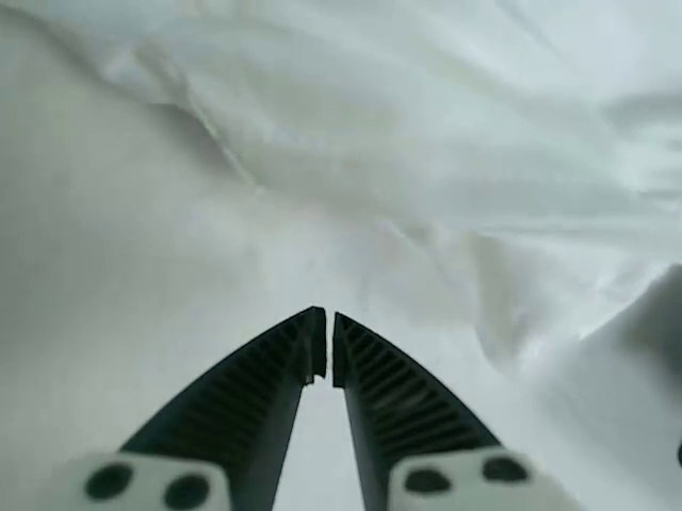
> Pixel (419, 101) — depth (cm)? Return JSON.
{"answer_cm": 14.4}
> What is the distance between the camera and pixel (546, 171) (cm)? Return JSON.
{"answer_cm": 15.1}
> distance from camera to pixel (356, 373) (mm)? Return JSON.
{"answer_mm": 106}
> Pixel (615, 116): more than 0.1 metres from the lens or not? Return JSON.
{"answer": true}
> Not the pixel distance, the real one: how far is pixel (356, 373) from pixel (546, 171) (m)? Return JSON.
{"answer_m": 0.092}
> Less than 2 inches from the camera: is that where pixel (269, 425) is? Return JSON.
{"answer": false}
